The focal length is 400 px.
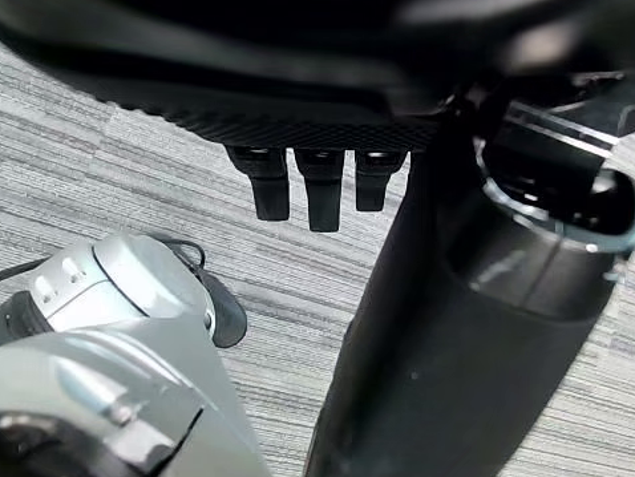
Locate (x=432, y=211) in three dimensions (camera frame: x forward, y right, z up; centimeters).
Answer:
(7.0, 2.1, 0.5)

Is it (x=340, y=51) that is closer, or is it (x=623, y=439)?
(x=340, y=51)

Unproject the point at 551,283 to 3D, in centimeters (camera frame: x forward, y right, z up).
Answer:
(6.0, 3.7, -0.7)

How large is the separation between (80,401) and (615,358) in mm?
890

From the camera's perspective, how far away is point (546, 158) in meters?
0.06

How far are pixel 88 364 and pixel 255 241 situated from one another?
0.46m

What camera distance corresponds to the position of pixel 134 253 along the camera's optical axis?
0.28 m

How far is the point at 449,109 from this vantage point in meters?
0.07

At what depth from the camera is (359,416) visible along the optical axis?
0.09m

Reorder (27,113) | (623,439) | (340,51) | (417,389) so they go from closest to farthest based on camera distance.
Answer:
(340,51) → (417,389) → (27,113) → (623,439)

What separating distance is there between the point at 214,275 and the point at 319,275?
0.486ft

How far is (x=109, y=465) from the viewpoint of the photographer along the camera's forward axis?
116 millimetres

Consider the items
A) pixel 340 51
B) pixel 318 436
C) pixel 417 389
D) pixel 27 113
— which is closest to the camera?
pixel 340 51

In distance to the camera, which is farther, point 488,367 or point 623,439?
point 623,439

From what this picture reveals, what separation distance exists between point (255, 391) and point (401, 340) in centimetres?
58.1

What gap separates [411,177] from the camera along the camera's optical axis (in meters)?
0.08

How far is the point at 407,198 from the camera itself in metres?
0.08

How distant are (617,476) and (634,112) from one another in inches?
39.09

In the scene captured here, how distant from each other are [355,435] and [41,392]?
9.2cm

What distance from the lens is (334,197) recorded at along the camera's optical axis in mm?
157

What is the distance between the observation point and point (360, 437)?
0.300 ft

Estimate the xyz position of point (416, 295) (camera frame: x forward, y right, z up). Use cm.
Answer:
(7.4, 1.9, -1.1)

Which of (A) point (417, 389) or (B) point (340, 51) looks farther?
(A) point (417, 389)
